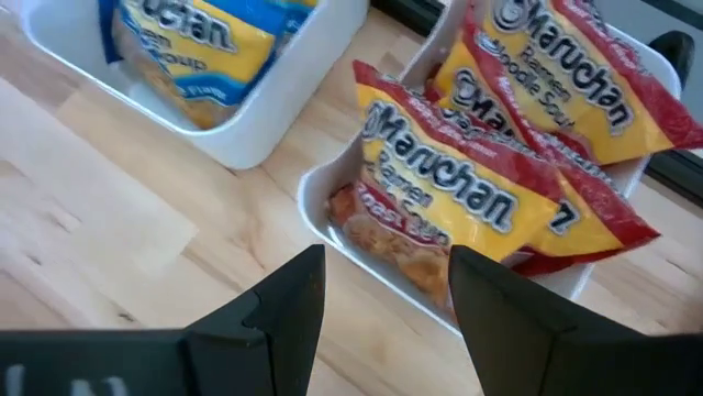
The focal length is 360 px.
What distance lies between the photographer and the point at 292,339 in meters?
0.071

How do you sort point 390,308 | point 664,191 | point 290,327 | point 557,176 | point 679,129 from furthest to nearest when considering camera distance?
1. point 664,191
2. point 390,308
3. point 679,129
4. point 557,176
5. point 290,327

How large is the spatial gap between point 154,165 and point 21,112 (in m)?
0.117

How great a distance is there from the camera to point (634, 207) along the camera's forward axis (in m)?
0.262

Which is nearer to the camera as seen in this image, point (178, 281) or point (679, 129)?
point (679, 129)

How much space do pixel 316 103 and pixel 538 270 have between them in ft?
0.631

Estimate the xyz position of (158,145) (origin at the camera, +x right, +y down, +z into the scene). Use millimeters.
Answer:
(-150, -41, 267)

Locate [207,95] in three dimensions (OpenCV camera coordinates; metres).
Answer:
(-0.086, -0.060, 0.202)

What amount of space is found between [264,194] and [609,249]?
0.680 feet

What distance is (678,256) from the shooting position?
0.833 ft

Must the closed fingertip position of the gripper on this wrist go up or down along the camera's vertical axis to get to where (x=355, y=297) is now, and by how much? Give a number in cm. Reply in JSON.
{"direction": "down", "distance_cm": 4.7}

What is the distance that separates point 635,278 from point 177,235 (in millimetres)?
326

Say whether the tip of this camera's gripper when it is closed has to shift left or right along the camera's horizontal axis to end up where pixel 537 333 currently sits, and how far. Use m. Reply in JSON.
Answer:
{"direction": "right", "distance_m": 0.021}

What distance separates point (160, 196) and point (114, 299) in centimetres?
7.5

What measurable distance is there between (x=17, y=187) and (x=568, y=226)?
1.168ft

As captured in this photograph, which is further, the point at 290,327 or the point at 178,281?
the point at 178,281

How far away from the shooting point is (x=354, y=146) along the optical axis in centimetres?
21.1

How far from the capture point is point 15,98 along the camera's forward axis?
0.901ft

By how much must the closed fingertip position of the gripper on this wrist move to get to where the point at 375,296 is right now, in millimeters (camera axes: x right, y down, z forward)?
(2, 47, 131)

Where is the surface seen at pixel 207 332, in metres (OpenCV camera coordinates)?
(-0.024, 0.021, 0.056)

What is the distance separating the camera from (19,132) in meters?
0.267

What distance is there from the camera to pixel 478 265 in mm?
88

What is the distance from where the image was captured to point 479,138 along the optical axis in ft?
0.521

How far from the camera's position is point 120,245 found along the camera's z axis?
9.67 inches

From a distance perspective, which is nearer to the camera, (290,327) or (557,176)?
(290,327)

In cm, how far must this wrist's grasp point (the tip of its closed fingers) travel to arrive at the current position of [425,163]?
6.4

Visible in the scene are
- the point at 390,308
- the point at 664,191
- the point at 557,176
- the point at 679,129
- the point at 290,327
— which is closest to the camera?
the point at 290,327
